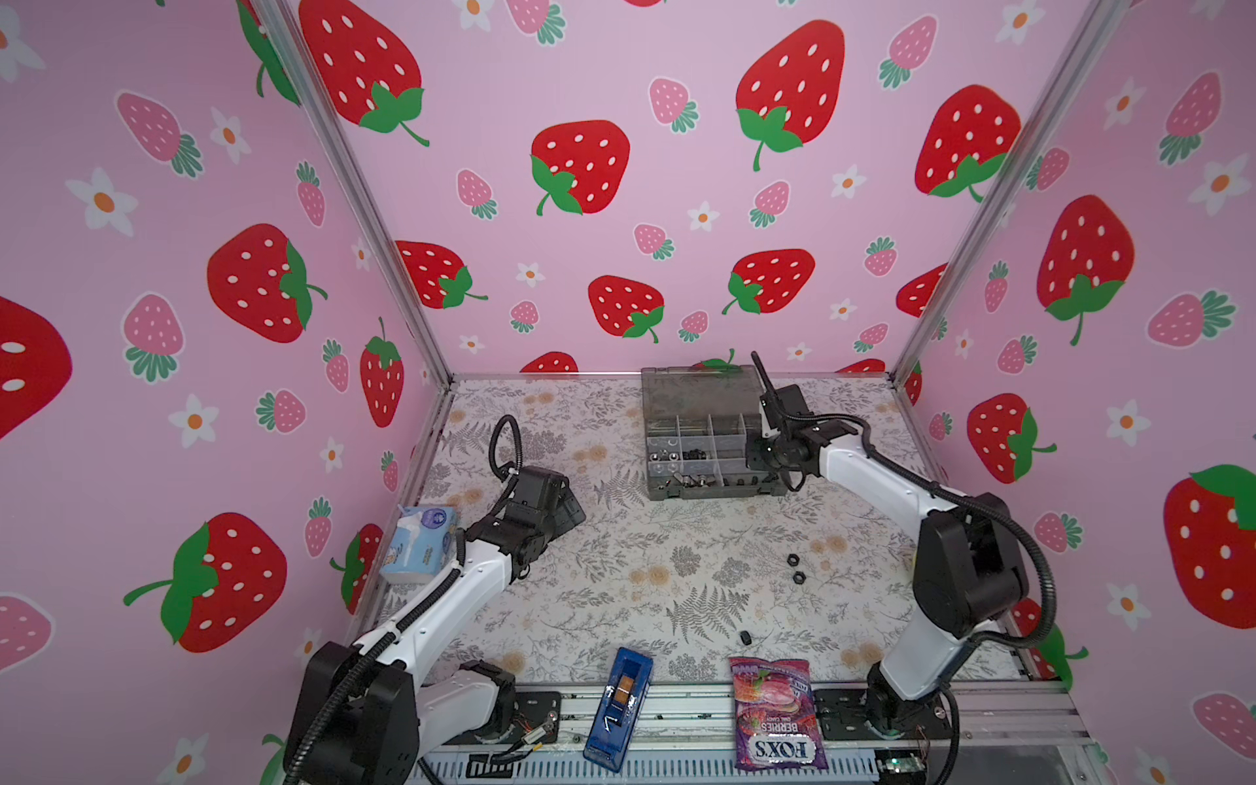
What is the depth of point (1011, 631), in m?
0.89
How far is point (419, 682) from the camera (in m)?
0.44
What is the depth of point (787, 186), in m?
0.91
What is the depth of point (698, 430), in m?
1.13
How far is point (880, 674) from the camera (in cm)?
66.5
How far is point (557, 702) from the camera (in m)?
0.77
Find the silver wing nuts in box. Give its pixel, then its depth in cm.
(688, 482), 102.0 cm
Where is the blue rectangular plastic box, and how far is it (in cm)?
(625, 689), 71.6 cm
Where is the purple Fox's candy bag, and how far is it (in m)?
(774, 714), 0.735 m
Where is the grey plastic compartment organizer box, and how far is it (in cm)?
(678, 405), 117.0 cm
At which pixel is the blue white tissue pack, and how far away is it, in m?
(417, 547), 0.867 m
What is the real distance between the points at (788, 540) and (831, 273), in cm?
58.7
